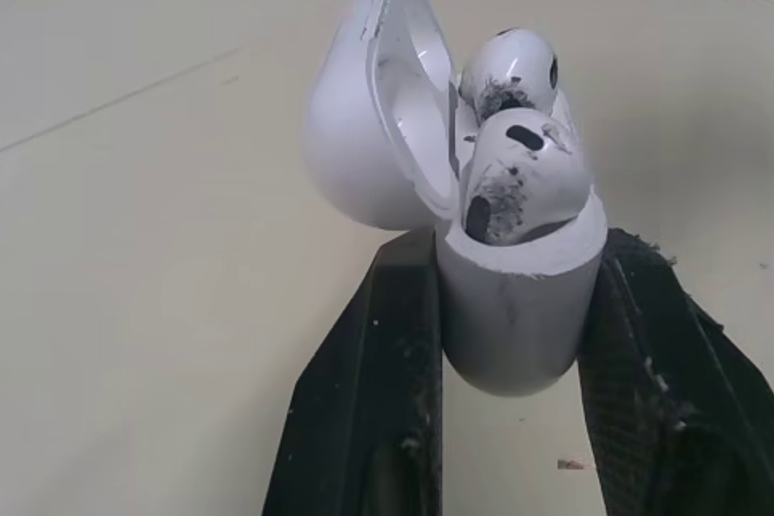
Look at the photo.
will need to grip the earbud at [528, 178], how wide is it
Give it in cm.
1.5 cm
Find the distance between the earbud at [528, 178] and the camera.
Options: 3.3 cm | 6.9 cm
6.9 cm
